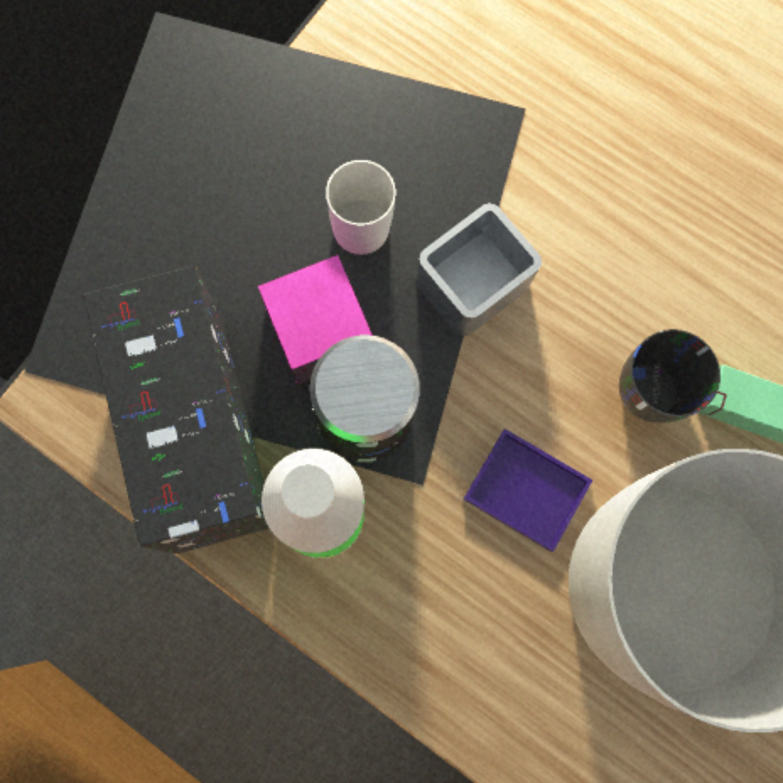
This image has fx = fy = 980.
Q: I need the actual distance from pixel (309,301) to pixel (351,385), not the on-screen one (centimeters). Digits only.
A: 9.7
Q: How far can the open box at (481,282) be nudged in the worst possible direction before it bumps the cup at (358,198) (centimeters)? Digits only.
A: 3.5
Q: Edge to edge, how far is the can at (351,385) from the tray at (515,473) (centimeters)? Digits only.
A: 6.1
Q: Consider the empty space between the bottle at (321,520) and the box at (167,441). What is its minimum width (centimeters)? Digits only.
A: 0.4
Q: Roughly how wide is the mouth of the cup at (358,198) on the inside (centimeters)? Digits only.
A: 4.9
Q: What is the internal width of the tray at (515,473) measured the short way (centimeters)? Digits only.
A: 5.6
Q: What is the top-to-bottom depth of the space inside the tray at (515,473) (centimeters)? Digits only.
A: 0.8
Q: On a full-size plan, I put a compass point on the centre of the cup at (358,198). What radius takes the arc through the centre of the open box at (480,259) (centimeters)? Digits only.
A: 10.1
